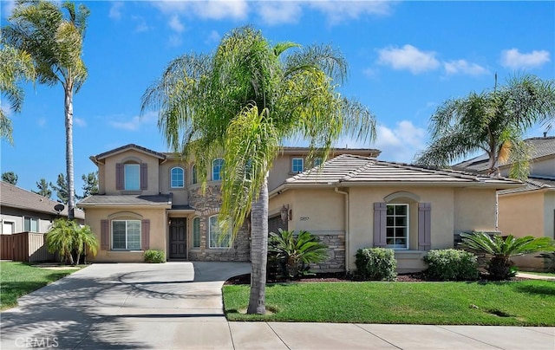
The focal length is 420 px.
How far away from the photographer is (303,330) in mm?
8258

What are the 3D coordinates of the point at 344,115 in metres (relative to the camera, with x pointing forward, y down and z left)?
(9.75, -1.39, -1.57)

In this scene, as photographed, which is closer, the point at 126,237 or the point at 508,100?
the point at 508,100

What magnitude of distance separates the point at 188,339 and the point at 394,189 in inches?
346

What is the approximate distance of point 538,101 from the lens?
654 inches

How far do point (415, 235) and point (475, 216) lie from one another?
2.56m

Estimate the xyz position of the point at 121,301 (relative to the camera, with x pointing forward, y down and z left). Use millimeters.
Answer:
(10883, 3299, 4070)

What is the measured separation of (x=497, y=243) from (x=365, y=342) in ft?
24.9

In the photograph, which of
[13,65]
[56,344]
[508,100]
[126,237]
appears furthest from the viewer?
[126,237]

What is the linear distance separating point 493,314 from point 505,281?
338 cm

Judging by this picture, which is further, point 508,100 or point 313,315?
point 508,100

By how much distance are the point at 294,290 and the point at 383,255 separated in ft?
10.9

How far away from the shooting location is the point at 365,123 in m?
10.0

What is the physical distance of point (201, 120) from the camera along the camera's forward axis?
9602mm

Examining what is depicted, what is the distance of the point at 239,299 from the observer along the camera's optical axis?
10445mm

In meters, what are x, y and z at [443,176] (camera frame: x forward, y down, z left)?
(14.09, 0.04, -5.62)

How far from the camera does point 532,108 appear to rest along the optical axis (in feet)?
54.9

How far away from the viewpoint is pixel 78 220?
98.9 feet

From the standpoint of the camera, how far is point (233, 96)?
9.23 metres

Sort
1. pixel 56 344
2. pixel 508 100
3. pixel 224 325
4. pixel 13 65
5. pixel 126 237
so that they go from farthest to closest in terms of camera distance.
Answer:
1. pixel 126 237
2. pixel 508 100
3. pixel 13 65
4. pixel 224 325
5. pixel 56 344

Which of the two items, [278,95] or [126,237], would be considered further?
[126,237]

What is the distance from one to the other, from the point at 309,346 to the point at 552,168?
18544 mm

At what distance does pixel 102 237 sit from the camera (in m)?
20.9
